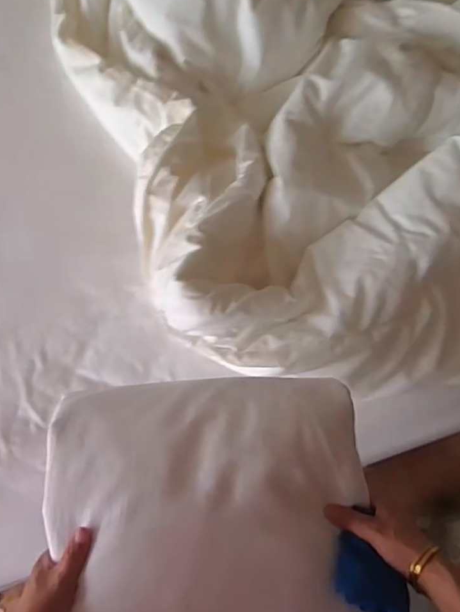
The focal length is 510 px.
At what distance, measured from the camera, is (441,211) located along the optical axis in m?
0.674

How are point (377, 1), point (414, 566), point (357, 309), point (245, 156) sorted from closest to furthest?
point (414, 566), point (357, 309), point (245, 156), point (377, 1)

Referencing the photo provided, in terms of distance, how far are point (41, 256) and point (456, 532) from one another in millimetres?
1104

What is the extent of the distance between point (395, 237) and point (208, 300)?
0.850 feet

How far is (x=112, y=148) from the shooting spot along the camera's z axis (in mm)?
856

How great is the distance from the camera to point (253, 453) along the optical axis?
49.0 cm

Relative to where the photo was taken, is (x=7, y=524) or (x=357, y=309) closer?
(x=357, y=309)

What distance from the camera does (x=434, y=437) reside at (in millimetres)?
745

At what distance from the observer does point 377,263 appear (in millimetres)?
667

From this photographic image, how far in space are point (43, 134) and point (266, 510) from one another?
71.4cm

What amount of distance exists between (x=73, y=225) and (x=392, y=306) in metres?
0.517

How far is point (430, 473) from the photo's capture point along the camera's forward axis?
128.5cm

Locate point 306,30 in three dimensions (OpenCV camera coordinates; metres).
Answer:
(0.117, -0.414, 0.804)

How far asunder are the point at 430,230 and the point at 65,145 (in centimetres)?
59.2

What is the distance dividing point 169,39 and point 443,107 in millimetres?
418

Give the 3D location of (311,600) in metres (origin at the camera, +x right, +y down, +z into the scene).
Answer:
(0.078, 0.281, 0.468)

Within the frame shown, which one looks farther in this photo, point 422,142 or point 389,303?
point 422,142

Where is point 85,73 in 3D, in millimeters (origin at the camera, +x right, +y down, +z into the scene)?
(-219, -353, 813)

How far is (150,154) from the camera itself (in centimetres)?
72.4

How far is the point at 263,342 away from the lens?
26.98 inches

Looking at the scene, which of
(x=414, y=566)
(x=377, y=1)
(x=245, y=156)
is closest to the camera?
(x=414, y=566)

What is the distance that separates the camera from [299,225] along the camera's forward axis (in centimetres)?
73.1

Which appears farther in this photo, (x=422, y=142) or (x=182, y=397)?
(x=422, y=142)
